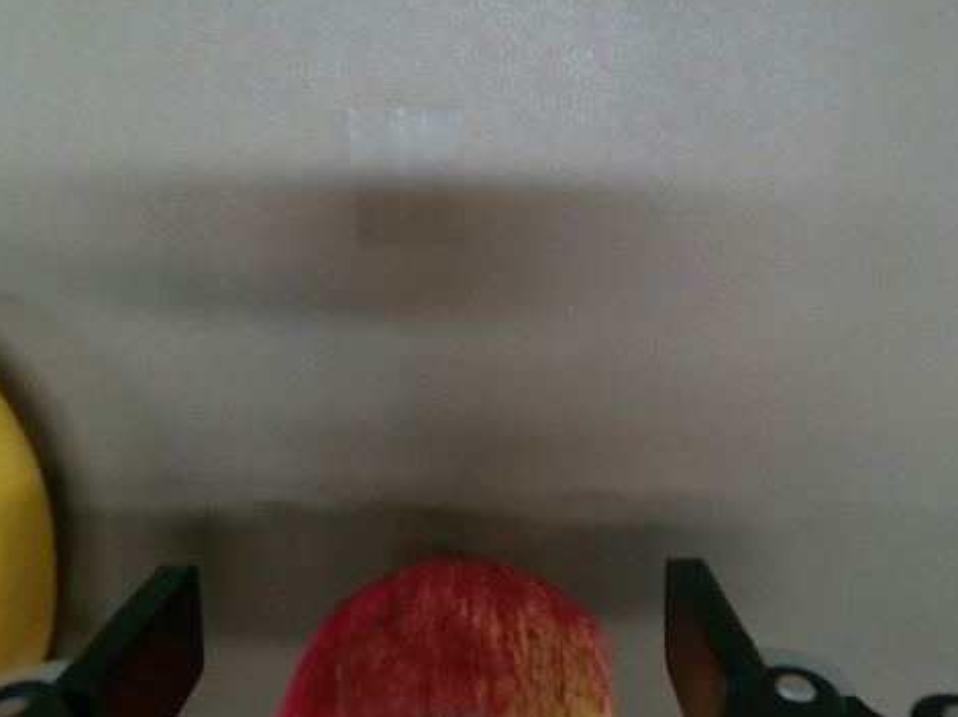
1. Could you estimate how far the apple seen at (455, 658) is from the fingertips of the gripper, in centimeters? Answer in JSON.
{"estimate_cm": 1.8}
